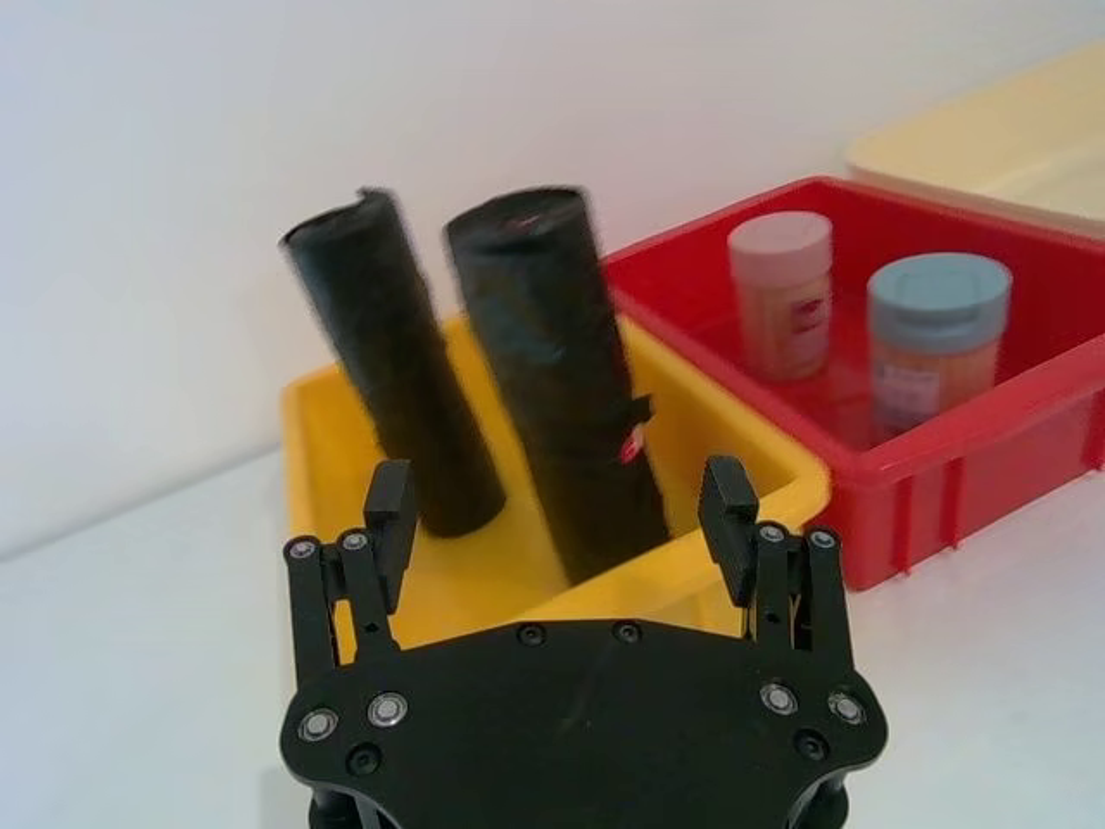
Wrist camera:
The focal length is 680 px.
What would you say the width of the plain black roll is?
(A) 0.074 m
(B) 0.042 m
B
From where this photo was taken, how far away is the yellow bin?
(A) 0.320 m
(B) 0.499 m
A
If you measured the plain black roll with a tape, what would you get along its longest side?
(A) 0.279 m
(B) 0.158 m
B
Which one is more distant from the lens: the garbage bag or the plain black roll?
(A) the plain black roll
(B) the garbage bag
A
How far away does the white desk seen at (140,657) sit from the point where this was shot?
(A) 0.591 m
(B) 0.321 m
B
